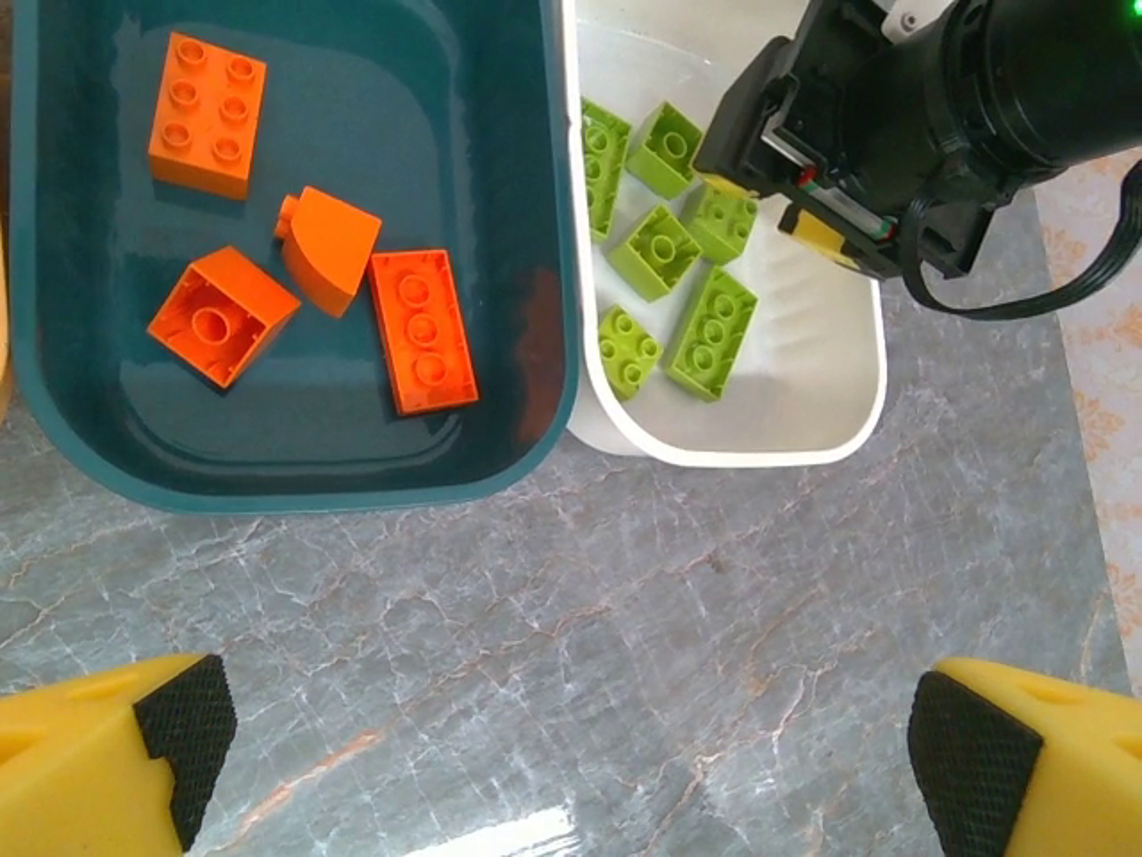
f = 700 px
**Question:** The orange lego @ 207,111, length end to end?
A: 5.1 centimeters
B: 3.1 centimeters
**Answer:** A

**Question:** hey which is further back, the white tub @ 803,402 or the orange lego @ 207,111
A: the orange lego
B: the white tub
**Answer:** B

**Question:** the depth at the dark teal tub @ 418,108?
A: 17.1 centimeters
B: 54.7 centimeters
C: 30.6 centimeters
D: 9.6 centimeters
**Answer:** C

